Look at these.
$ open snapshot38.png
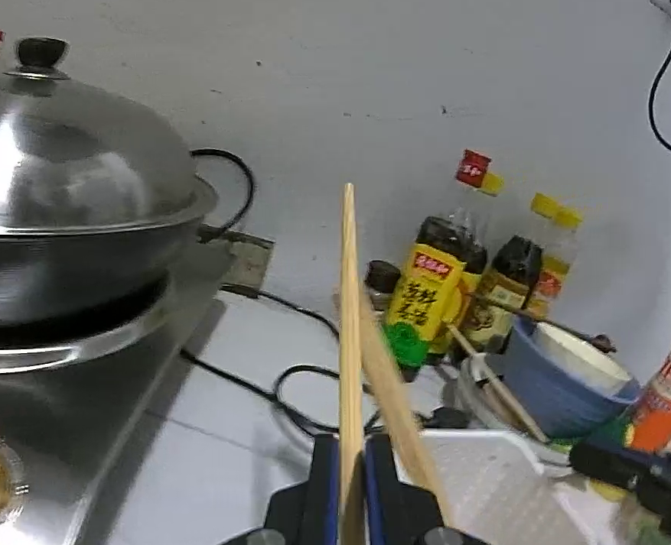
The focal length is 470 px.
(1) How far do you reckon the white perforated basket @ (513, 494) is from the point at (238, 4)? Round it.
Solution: It's about 57 cm.
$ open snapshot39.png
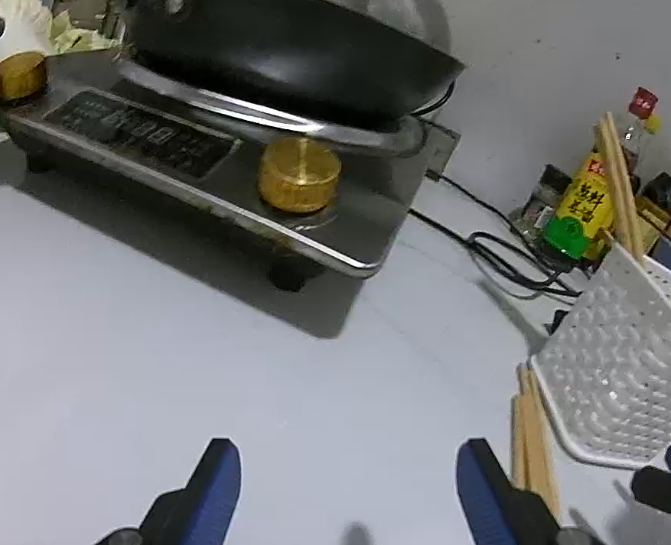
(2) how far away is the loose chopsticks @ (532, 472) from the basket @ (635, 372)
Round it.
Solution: Somewhere around 8 cm.
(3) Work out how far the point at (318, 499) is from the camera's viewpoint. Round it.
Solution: It's about 18 cm away.
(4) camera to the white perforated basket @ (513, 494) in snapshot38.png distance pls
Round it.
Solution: 25 cm, roughly.
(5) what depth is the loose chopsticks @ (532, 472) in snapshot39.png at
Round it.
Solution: Close to 23 cm.
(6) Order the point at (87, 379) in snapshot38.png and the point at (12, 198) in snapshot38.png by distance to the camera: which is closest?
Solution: The point at (12, 198) in snapshot38.png, I think.
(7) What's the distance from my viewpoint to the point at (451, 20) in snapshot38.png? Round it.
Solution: The depth is 51 cm.
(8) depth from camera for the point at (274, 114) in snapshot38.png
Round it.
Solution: 55 cm from the camera.
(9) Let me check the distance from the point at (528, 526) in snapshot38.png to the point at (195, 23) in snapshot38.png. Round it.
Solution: Roughly 60 cm.
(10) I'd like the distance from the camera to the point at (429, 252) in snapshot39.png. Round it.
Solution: Its depth is about 44 cm.
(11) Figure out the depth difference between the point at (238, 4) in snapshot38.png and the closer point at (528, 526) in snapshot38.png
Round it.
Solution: The point at (238, 4) in snapshot38.png is 27 cm farther back.
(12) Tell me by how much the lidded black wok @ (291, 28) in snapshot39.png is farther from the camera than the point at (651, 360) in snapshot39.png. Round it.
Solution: That's about 4 cm.
